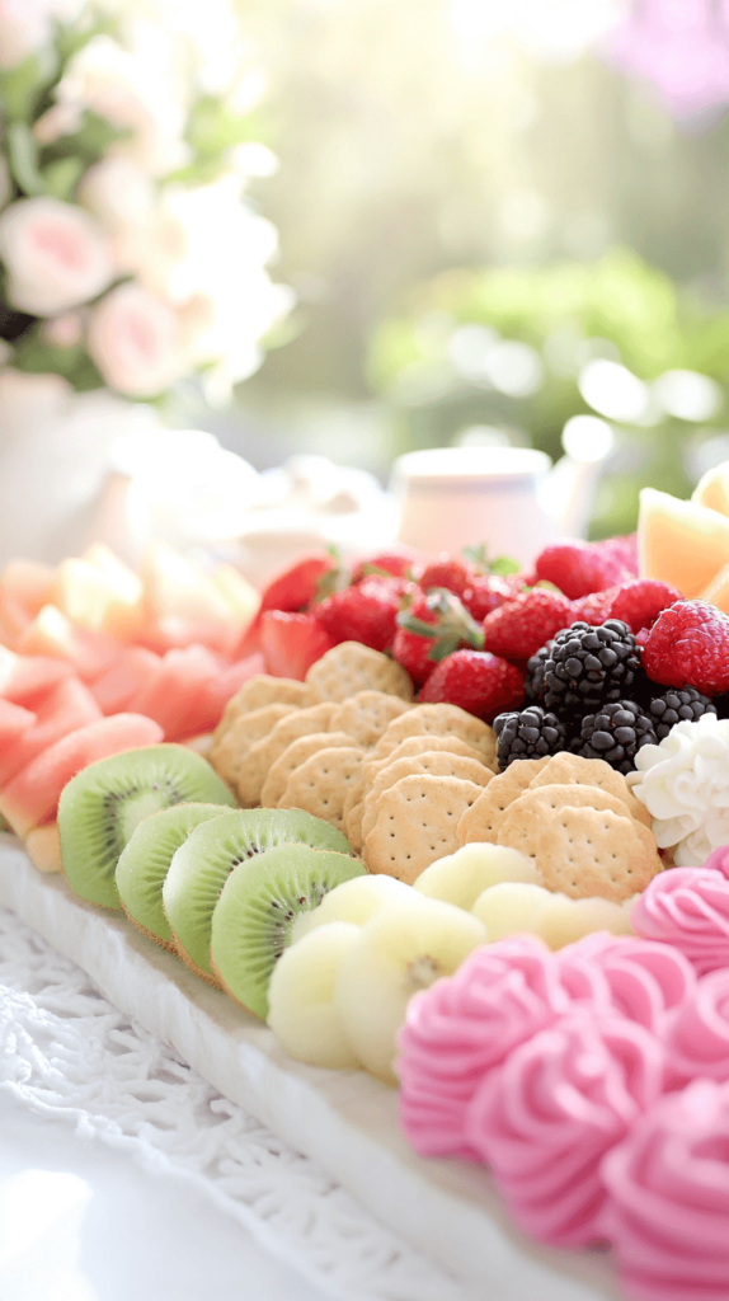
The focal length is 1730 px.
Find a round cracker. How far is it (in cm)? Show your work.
Location: (544, 811)
Opposite edges: (498, 830), (608, 793)
Span in pixels = sqrt((608 - 498)^2 + (830 - 793)^2) = 116 px
Actual span: about 3.3 cm
Depth = focal length * actual span / span in pixels = 1730 * 3.3 / 116 = 49.2 cm
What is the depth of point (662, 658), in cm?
52.9
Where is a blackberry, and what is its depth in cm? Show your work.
Location: (591, 668)
Opposite edges: (550, 709), (629, 629)
Span in pixels = sqrt((629 - 550)^2 + (709 - 629)^2) = 112 px
Actual span: about 3.5 cm
Depth = focal length * actual span / span in pixels = 1730 * 3.5 / 112 = 54.1 cm
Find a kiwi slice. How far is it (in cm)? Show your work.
Location: (219, 864)
Opposite edges: (169, 924), (300, 809)
Span in pixels = sqrt((300 - 169)^2 + (924 - 809)^2) = 174 px
Actual span: about 5.1 cm
Depth = focal length * actual span / span in pixels = 1730 * 5.1 / 174 = 50.7 cm
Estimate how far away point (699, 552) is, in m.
0.587
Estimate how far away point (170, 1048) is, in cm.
50.4
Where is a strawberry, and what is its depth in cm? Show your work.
Location: (475, 684)
Opposite edges: (428, 681), (522, 687)
Span in pixels = sqrt((522 - 428)^2 + (687 - 681)^2) = 94 px
Actual span: about 3.2 cm
Depth = focal length * actual span / span in pixels = 1730 * 3.2 / 94 = 58.9 cm
